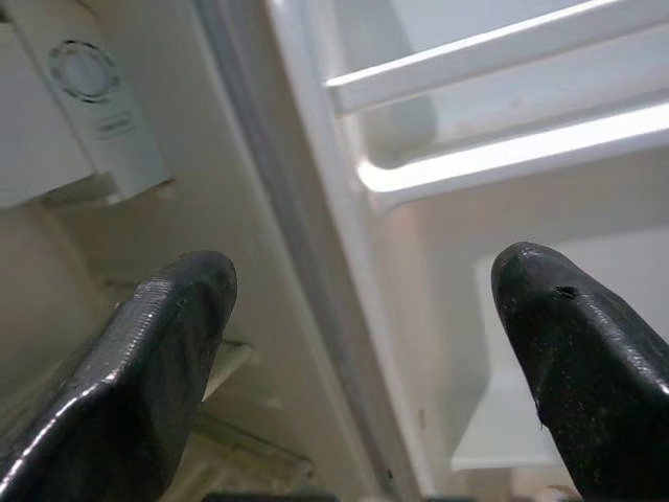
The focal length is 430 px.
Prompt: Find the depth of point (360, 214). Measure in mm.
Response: Point (360, 214) sits about 198 millimeters away.

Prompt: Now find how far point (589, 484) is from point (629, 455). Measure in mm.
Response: 12 millimeters or so.

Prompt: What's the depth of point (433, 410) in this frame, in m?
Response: 0.289 meters or so.

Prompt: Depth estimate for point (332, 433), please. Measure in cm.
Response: Estimated at 42.7 centimeters.

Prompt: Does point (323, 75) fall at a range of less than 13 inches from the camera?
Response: Yes.

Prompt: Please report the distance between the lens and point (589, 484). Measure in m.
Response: Around 0.068 meters.

